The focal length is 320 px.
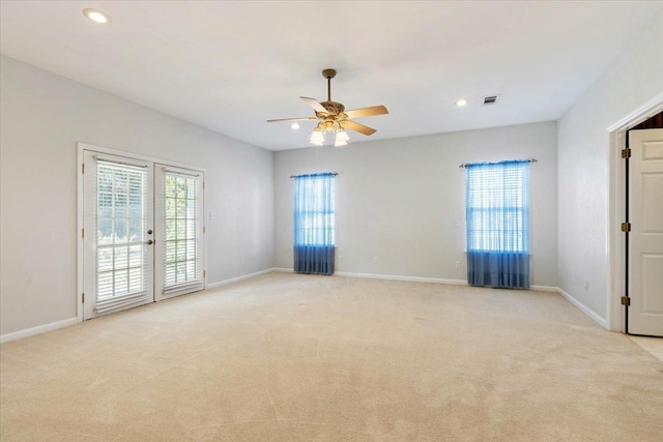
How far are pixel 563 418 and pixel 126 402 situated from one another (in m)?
2.91

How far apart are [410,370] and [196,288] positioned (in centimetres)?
421

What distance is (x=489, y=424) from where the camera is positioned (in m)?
1.95

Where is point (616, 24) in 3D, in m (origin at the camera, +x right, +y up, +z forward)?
(2.45, 1.69, 2.72)

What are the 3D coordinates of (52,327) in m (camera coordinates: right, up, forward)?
(-3.20, -1.22, 3.63)

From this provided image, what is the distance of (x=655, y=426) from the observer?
193 centimetres

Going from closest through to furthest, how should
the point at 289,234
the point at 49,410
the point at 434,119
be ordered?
the point at 49,410 < the point at 434,119 < the point at 289,234

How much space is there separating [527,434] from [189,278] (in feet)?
16.7

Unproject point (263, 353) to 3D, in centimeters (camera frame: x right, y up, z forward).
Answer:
(-64, -125, 299)

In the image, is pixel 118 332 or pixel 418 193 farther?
pixel 418 193

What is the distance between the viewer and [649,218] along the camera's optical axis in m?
3.42

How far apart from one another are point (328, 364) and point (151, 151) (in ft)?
13.4

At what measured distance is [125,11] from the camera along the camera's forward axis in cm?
256

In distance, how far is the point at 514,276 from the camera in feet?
18.4

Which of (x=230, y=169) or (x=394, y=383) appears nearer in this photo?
(x=394, y=383)

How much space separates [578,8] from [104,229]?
217 inches

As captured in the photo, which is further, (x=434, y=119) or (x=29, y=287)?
(x=434, y=119)

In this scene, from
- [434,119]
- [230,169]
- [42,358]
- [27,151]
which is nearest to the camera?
[42,358]

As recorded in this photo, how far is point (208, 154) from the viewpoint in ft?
19.1

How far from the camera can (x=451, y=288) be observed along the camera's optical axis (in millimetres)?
5750

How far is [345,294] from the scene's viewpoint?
5336mm

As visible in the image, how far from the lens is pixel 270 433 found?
189cm

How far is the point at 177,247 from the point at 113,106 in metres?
2.25
